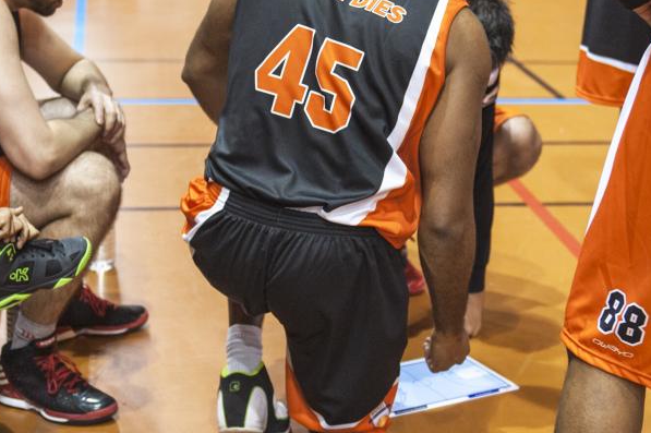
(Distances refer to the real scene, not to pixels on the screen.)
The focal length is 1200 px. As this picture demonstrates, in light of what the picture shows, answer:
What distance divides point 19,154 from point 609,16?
168 centimetres

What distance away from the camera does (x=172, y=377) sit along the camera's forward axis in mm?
3161

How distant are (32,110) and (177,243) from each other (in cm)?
118

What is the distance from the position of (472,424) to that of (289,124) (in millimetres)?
1011

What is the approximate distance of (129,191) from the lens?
432cm

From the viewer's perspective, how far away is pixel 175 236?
3.99 m

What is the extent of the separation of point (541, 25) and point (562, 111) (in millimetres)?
1707

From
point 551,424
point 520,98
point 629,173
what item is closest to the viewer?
point 629,173

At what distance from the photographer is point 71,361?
3192mm

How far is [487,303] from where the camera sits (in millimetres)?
3682

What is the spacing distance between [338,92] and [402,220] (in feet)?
1.03

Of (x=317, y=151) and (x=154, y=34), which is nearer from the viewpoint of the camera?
(x=317, y=151)

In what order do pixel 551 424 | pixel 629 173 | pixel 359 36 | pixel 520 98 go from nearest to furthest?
pixel 629 173 → pixel 359 36 → pixel 551 424 → pixel 520 98

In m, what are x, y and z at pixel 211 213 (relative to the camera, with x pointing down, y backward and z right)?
(-0.01, -2.57, -0.25)

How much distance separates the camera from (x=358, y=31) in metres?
2.45

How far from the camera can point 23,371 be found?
297cm

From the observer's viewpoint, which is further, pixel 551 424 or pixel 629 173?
pixel 551 424

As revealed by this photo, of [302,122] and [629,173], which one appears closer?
[629,173]

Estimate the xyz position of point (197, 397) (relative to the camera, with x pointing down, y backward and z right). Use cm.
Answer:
(46, -307, -33)

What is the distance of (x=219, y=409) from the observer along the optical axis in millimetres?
2882

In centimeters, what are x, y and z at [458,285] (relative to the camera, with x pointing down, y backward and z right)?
(14, -253, 28)

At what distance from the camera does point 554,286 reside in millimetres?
3794

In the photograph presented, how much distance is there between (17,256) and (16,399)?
0.47 m
